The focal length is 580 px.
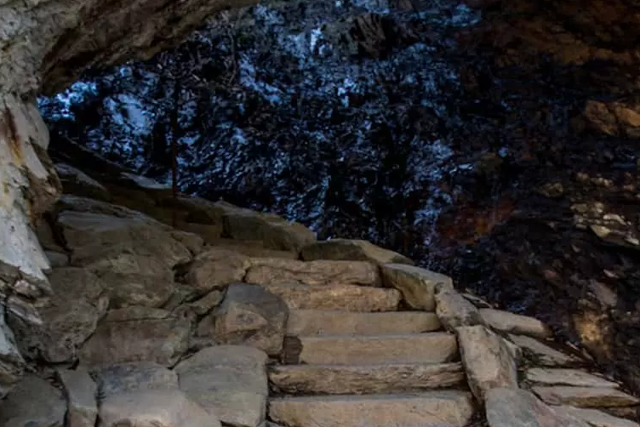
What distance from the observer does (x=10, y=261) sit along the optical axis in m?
2.13

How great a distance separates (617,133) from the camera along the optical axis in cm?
463

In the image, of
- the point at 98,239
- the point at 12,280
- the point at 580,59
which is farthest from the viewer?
the point at 580,59

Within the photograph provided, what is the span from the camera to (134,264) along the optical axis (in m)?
3.87

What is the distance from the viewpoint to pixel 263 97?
837 cm

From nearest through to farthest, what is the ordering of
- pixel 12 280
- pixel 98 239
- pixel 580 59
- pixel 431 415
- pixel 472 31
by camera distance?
pixel 12 280
pixel 431 415
pixel 98 239
pixel 580 59
pixel 472 31

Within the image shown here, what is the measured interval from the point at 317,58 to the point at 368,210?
2.94 metres

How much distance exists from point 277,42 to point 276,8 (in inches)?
36.9

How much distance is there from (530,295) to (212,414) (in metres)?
3.09

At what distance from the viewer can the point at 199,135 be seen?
320 inches

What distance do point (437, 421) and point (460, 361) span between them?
0.53m

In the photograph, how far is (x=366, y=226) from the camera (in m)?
6.83

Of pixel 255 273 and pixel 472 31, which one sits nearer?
pixel 255 273

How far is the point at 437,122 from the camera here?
22.7 ft

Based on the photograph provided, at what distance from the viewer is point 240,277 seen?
4.32 meters

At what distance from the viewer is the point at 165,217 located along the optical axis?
5.64 m

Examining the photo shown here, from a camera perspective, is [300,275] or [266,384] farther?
[300,275]

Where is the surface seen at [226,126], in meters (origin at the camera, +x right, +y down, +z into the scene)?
(-1.29, -1.21, 8.13)

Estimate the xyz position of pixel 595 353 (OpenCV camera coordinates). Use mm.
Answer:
(2087, 1062, 4321)

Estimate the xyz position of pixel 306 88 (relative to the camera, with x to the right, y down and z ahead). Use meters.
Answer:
(-0.19, -1.79, 8.35)

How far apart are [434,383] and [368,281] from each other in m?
1.29

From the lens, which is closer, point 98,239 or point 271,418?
point 271,418

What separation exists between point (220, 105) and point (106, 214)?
4.00 meters
